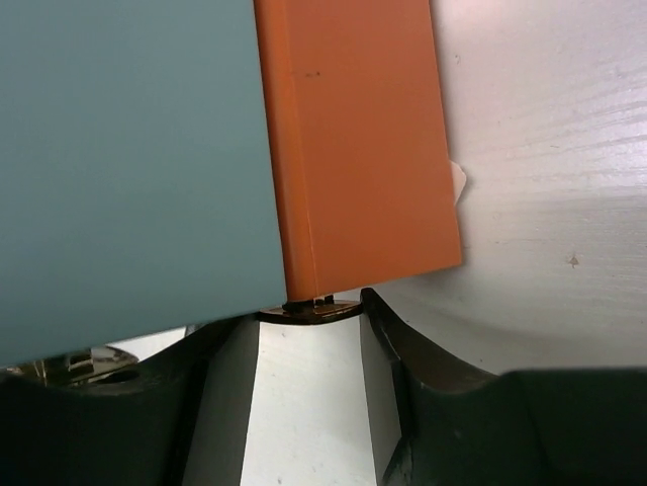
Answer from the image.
What's the z-distance of the orange drawer at (354, 142) from the camera, in m?
Answer:
0.097 metres.
What's the z-distance of point (456, 58) from the camera, in m?
Answer:
0.134 metres.
What's the z-distance of point (385, 274) from the camera, in m?
Answer:
0.103 metres.
What's the z-distance of point (120, 137) from the camera, in m?
Answer:
0.062 metres.
What's the z-distance of point (388, 243) from the camera, in m?
Answer:
0.104 metres.
What's the z-distance of point (213, 381) from the camera, in m?
Answer:
0.079 metres.
